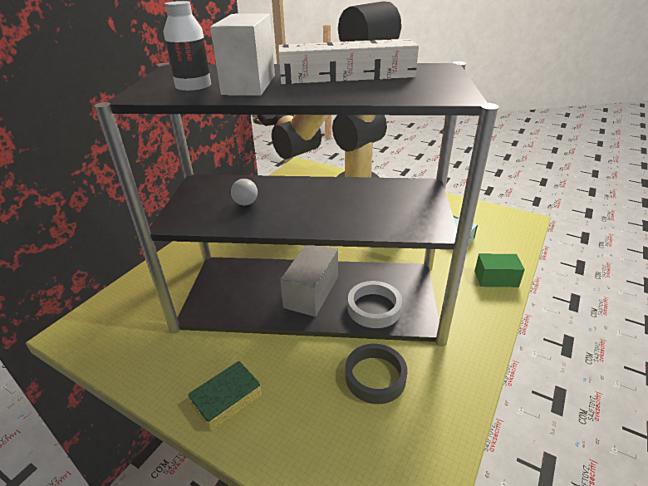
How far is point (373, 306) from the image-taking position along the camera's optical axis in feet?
2.583

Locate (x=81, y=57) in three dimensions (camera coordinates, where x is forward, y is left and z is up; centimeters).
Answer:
(85.7, 48.4, 37.0)

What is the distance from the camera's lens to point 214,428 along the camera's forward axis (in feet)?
1.994

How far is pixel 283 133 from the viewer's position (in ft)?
3.594

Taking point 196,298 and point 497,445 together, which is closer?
point 196,298

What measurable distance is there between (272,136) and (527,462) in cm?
122.1

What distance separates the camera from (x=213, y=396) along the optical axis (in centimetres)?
61.9

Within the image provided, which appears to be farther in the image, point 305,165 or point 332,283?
point 305,165

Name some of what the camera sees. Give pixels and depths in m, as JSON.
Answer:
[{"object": "sponge", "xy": [224, 395], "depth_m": 0.621}, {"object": "box", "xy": [243, 53], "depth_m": 0.516}, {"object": "ball", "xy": [243, 192], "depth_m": 0.678}, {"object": "block", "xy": [499, 270], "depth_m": 0.815}]

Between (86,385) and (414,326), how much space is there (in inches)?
21.33

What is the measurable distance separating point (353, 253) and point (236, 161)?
0.616 metres

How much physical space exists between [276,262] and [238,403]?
1.100 ft

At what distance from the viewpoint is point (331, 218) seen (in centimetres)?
66.8

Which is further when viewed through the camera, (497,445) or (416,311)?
(497,445)

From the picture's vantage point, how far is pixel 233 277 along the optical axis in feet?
2.820

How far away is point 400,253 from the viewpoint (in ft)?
3.053

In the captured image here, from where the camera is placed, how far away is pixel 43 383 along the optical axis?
0.989 metres

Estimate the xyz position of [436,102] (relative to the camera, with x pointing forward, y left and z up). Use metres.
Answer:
(0.508, -0.133, 0.166)
